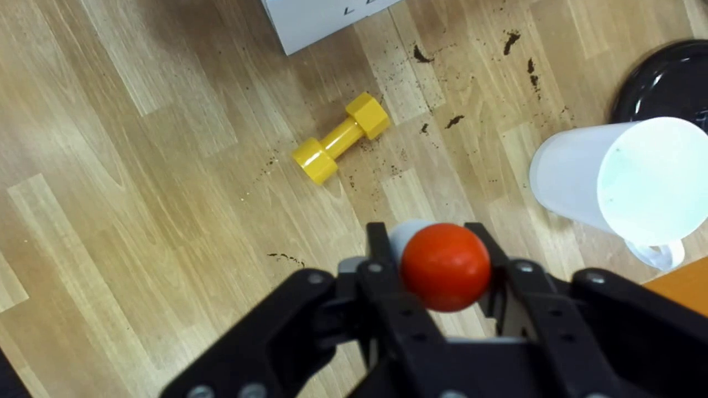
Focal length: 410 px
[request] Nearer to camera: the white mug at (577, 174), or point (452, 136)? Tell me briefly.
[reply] The white mug at (577, 174).
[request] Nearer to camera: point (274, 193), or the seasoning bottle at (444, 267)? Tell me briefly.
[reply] The seasoning bottle at (444, 267).
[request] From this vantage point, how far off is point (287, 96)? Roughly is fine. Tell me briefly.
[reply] 0.29 m, roughly.
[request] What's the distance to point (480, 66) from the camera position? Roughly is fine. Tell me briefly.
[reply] Estimated at 0.30 m.
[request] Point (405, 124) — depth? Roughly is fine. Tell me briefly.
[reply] Close to 0.30 m.
